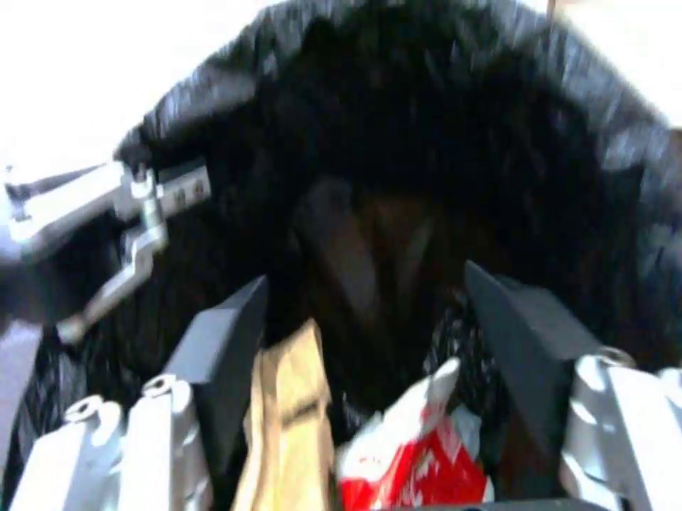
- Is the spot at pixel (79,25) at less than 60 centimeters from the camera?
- yep
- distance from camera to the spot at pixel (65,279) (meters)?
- Approximately 0.151 meters.
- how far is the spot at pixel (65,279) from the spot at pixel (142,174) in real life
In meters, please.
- The distance is about 0.063 meters.
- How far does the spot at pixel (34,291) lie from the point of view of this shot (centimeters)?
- The depth is 14.6 centimeters.
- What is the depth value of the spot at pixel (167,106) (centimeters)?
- 19.6 centimeters or so.
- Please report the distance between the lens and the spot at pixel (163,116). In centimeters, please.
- I'd estimate 19.6 centimeters.
